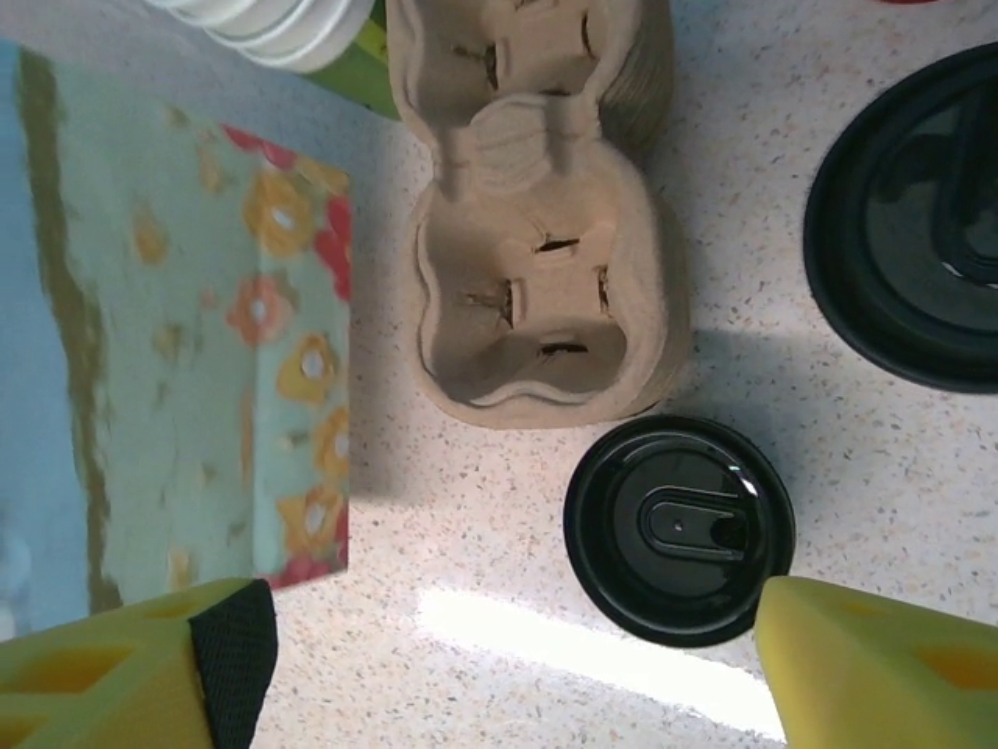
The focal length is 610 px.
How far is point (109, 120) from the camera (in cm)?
21.7
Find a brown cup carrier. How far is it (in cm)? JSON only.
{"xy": [546, 276], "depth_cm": 26.9}
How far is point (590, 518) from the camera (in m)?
0.262
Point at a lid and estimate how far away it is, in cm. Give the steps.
Location: (677, 511)
Edges: (615, 621), (738, 434)
Span in the image = √((738 − 615)² + (621 − 434)²) = 224 px
True span ≈ 9.0 cm
Depth = focal length × true span / span in the image = 610 × 9.0 / 224 = 24.5 cm
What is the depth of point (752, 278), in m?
0.281
